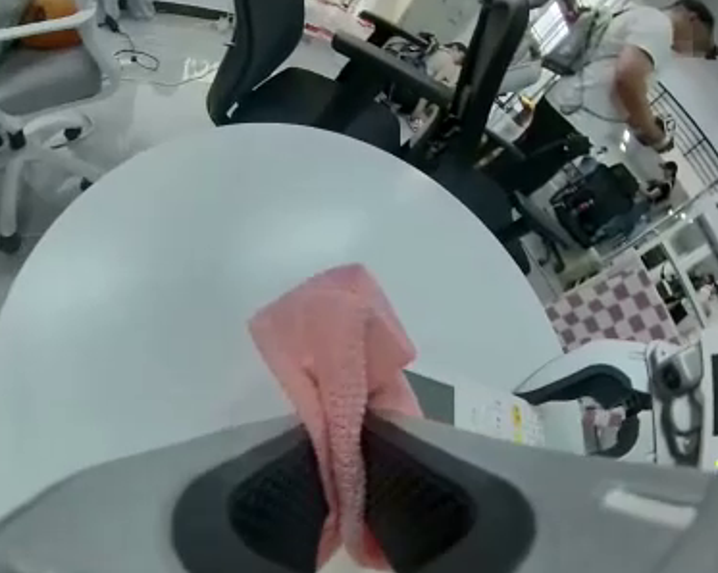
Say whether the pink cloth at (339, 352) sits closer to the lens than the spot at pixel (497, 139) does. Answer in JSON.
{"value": true}
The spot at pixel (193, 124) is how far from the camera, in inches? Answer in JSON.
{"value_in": 42.7}
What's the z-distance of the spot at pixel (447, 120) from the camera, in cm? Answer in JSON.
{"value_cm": 77.4}
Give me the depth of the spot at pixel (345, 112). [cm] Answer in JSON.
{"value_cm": 51.3}
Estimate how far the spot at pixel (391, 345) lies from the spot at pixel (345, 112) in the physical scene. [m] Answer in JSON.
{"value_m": 0.545}
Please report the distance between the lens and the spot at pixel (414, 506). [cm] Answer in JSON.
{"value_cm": 7.4}
